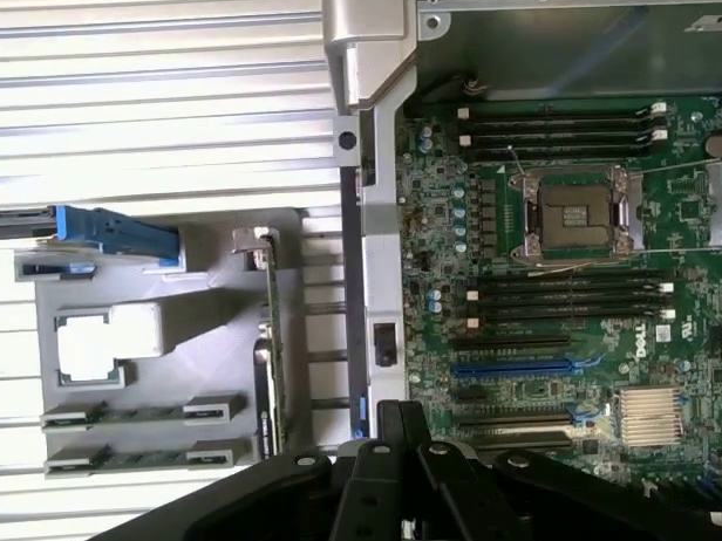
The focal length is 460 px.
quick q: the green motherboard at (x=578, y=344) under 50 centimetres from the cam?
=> Yes
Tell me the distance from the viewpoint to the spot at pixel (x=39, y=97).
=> Around 38.3 centimetres
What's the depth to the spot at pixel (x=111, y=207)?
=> Around 38.2 centimetres
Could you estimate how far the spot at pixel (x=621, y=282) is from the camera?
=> Around 35.3 centimetres
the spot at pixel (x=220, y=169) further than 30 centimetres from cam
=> Yes
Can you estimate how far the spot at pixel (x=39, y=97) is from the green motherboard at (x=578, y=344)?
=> Around 48.4 centimetres
